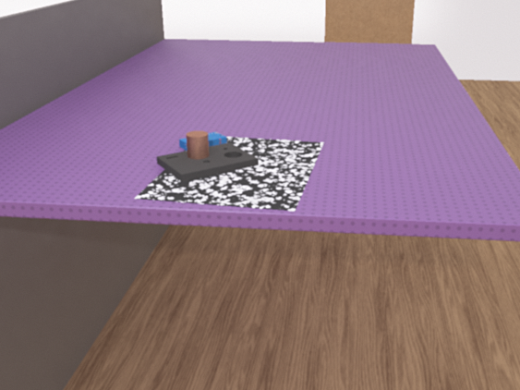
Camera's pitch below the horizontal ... 23 degrees
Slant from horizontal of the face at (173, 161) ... 1 degree
